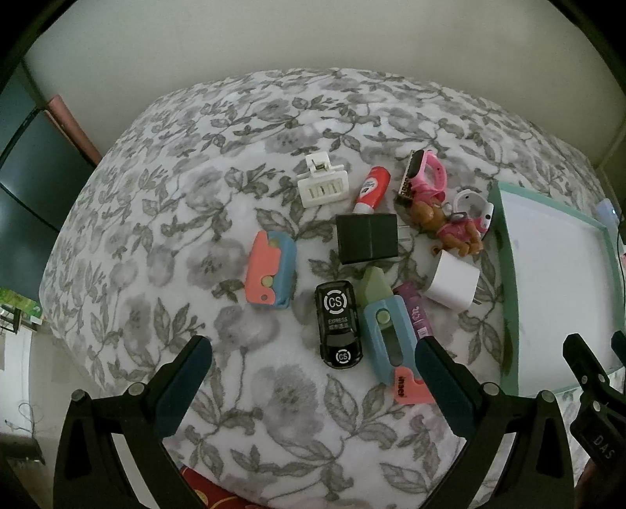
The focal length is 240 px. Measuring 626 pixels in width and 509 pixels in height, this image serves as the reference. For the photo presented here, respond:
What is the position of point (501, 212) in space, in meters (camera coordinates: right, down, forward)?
(0.201, -0.060, 0.192)

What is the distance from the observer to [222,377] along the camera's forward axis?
197mm

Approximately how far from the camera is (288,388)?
18.9cm

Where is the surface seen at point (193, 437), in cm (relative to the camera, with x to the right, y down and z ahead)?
(-11.8, 16.7, 17.4)

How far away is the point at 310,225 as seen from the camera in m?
0.245

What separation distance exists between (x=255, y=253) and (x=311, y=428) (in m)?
0.166

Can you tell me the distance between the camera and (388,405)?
173 mm

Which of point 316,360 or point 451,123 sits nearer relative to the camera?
point 316,360

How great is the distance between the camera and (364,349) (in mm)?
193

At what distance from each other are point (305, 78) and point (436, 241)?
418mm

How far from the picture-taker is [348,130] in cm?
29.3

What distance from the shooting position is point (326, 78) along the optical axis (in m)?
0.368

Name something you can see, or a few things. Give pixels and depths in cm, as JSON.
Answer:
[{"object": "blue-and-coral folding cutter", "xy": [387, 345], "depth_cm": 17.9}, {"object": "white charger block", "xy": [454, 284], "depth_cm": 17.7}, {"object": "black toy car", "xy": [339, 325], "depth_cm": 17.9}, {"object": "black plug cube", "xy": [367, 238], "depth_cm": 19.7}]

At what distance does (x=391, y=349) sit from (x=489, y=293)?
12.3cm

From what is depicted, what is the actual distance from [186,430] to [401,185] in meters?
0.341

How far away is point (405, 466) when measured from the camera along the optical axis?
0.146 metres

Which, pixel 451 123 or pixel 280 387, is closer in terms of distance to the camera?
pixel 280 387
